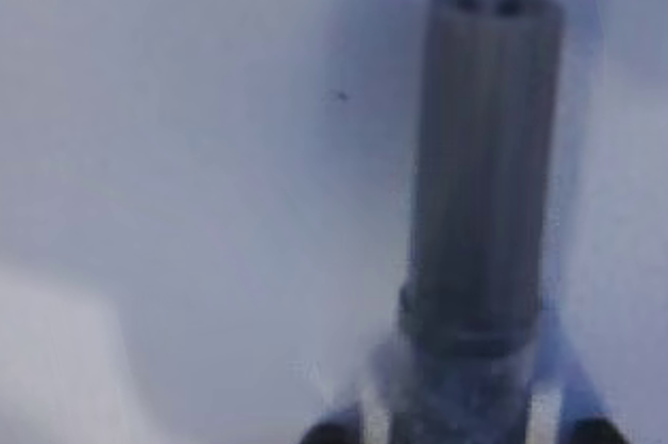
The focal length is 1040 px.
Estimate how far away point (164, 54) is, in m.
0.10
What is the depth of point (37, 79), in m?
0.10
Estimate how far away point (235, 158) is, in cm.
10.6
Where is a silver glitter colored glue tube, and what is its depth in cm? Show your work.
Pixel: (460, 383)
Opposite edges: (390, 380), (527, 395)
Span in the image = sqrt((527 - 390)**2 + (395 - 380)**2) = 138 px
Actual span ~ 1.5 cm
Depth = focal length * actual span / span in the image = 1040 * 1.5 / 138 = 11.3 cm
